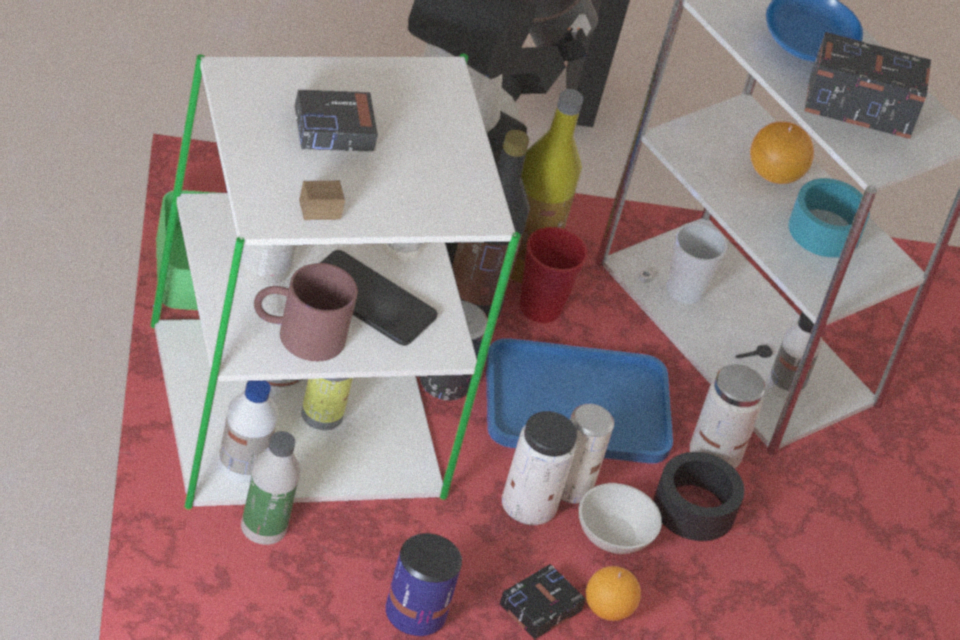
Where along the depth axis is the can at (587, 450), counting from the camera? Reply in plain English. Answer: That's 4.1m.
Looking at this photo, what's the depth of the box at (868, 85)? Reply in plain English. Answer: Roughly 4.0m.
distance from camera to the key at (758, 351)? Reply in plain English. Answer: Somewhere near 4.4m.
